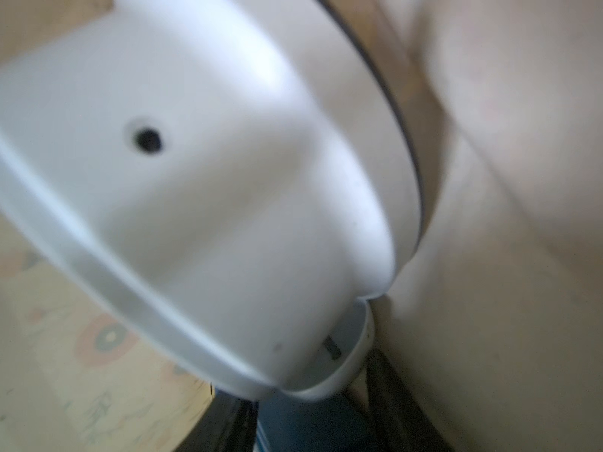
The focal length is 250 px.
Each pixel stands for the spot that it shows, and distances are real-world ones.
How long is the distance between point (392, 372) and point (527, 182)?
0.06m

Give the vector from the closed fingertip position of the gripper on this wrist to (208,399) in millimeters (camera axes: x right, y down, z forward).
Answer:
(-81, 84, 118)

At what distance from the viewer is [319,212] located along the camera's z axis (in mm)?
56

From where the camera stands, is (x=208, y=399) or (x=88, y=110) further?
(x=208, y=399)

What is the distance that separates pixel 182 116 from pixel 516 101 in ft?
0.21

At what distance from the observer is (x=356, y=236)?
6.0cm

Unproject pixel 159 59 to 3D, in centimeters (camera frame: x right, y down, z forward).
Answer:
(-2.8, -3.1, 5.1)

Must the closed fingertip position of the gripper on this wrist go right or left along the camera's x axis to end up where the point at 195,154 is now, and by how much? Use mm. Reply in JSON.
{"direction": "left", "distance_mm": 26}

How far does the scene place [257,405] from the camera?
9.0 centimetres

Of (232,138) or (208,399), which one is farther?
(208,399)

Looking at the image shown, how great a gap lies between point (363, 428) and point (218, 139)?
0.11 meters

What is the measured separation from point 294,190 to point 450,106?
0.04m

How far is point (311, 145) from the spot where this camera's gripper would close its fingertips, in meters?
0.08

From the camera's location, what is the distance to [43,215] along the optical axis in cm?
4.6

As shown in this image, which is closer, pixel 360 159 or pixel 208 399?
pixel 360 159

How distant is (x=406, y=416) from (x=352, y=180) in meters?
0.06

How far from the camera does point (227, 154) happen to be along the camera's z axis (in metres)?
0.05

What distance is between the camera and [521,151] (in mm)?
46

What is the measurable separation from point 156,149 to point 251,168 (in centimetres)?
1.8

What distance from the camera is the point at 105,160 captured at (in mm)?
47

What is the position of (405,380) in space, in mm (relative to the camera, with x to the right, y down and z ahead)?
(39, 53, 92)

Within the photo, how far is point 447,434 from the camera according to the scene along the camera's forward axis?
0.08m

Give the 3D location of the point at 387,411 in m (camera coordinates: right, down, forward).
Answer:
(0.024, 0.048, 0.070)

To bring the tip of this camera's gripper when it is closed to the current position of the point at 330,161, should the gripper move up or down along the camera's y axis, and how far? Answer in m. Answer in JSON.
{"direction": "up", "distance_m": 0.062}

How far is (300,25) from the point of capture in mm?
49
